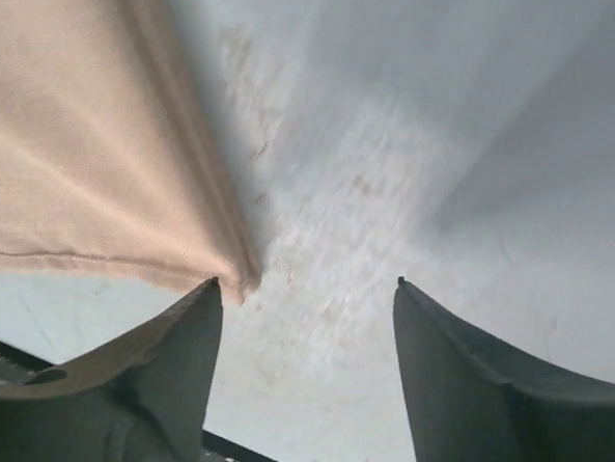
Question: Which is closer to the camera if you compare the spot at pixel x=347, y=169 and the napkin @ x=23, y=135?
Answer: Closer: the spot at pixel x=347, y=169

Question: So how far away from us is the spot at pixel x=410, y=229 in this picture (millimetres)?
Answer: Looks like 153 mm.

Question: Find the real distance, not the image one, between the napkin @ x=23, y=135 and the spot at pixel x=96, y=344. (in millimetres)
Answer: Approximately 140 mm.

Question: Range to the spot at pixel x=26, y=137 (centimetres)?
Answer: Around 17.0 cm.

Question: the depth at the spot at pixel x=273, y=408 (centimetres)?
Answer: The spot at pixel x=273, y=408 sits about 26.1 cm away.

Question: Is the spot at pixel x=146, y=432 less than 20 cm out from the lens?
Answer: yes

